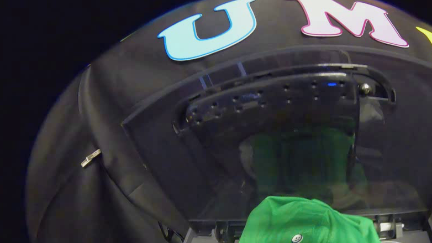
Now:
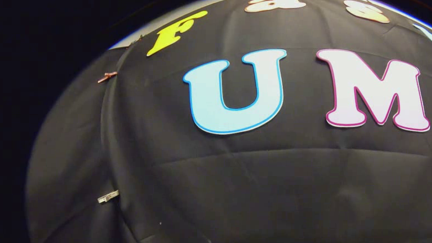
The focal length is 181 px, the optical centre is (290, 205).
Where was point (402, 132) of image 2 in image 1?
[382, 45]
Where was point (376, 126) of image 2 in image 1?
[354, 37]
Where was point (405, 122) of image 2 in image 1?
[382, 38]
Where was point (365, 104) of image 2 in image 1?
[339, 23]
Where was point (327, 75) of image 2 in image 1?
[297, 6]
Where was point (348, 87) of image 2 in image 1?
[319, 12]
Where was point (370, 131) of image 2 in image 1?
[349, 41]
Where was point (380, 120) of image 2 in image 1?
[357, 34]
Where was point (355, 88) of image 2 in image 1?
[326, 13]
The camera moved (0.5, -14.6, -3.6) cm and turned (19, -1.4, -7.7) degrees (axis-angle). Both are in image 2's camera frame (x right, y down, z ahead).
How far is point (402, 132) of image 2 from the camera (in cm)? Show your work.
In image 1: (382, 45)
Lens distortion: too large to triangulate
Depth by eye ~ 42.7 cm
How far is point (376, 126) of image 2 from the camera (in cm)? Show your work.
In image 1: (354, 37)
Lens distortion: too large to triangulate
Depth by eye ~ 42.8 cm
